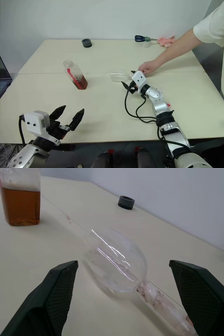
Question: How far into the scene is pixel 74,239, counting from the camera in centimetres? Round it.
Answer: 27

Question: Can you tell how far pixel 178,230 is from the camera in centimetres? Round it.
Answer: 53

Question: Taking depth into account, what's the distance between the stem @ 161,302 and pixel 74,239 in centimetres? Round it.
Answer: 19

Question: closer to camera: pixel 109,303 or pixel 139,200?
Answer: pixel 109,303

Question: Find which of pixel 95,283 and pixel 50,215 lies farther from the camera.
Answer: pixel 50,215

Question: Of the two, pixel 70,272 and the stem @ 161,302, which is closest to the camera?
Answer: pixel 70,272

Question: Find the real distance, not the image one, between pixel 109,303 and pixel 70,272. I need it in centimetres. Round it.
Answer: 11

